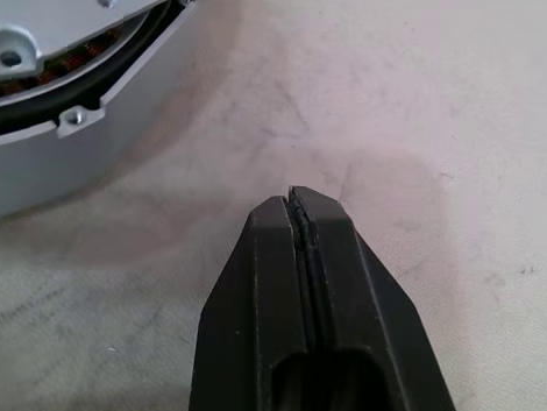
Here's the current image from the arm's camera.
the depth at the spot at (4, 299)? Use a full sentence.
From the look of it, the spot at (4, 299) is 80 mm from the camera.
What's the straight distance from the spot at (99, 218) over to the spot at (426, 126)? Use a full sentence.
The direct distance between the spot at (99, 218) and the spot at (426, 126) works out to 95 mm.
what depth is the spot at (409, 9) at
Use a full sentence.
In camera coordinates, the spot at (409, 9) has a depth of 156 mm.
